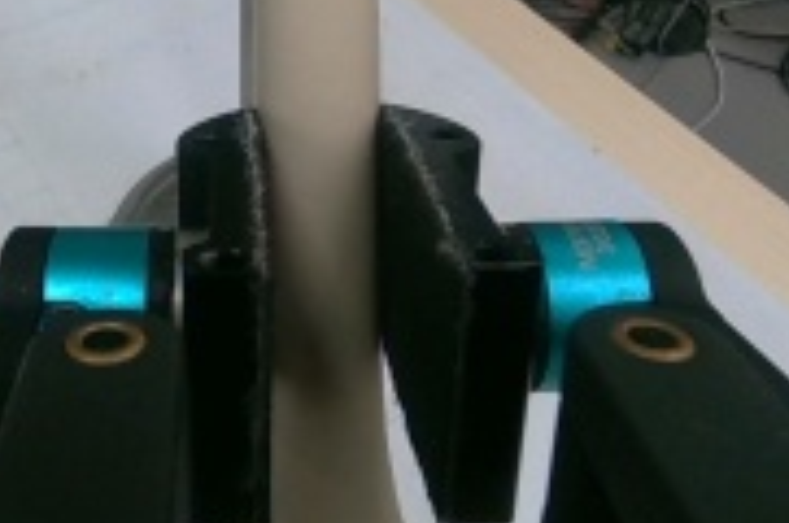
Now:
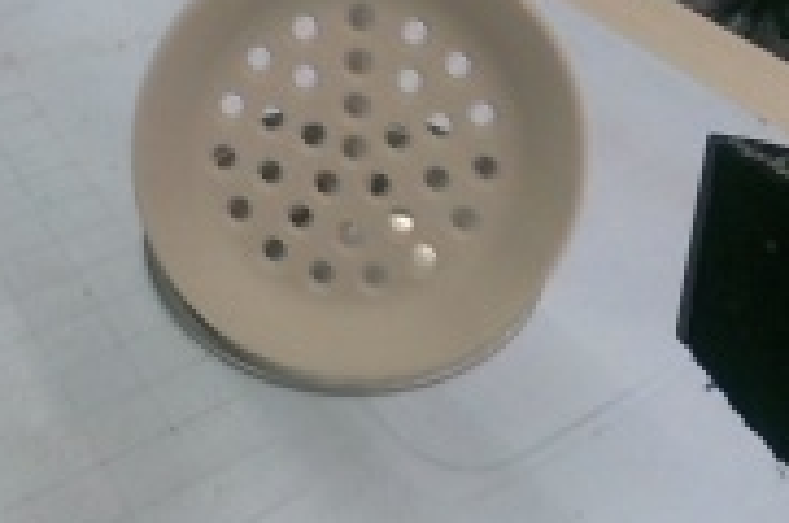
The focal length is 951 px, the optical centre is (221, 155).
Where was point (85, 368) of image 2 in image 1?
hidden
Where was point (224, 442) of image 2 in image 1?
hidden
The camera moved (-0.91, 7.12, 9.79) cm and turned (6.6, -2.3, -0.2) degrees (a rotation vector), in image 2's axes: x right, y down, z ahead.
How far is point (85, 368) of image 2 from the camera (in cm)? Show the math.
Match in image 1: hidden, so can't triangulate
Estimated depth ≈ 31.6 cm
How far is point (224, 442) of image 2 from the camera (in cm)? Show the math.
Match in image 1: hidden, so can't triangulate
Estimated depth ≈ 29.2 cm
